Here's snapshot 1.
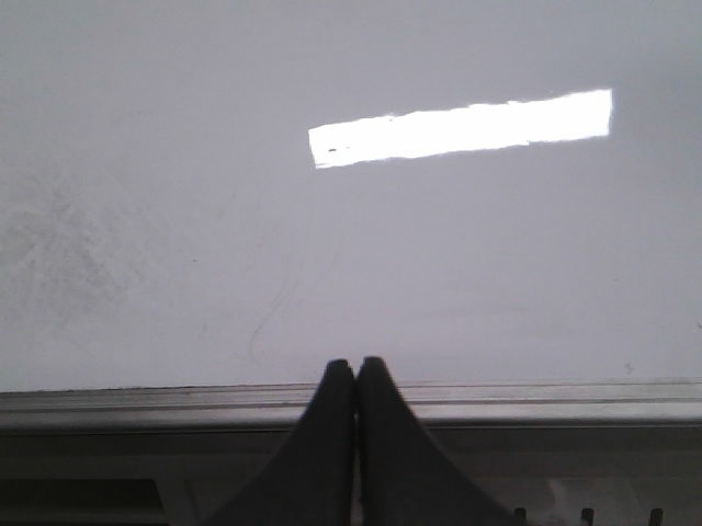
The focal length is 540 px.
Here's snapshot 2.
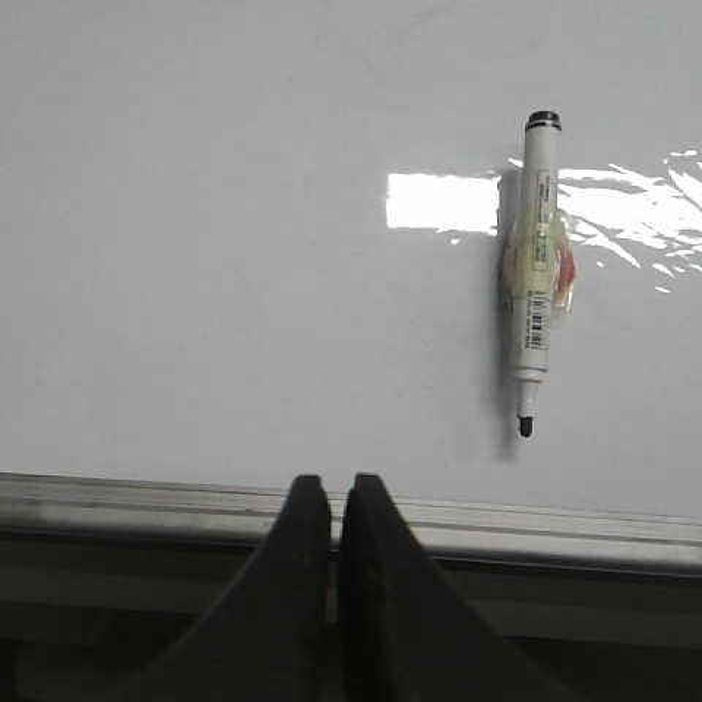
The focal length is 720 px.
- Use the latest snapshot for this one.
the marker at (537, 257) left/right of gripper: right
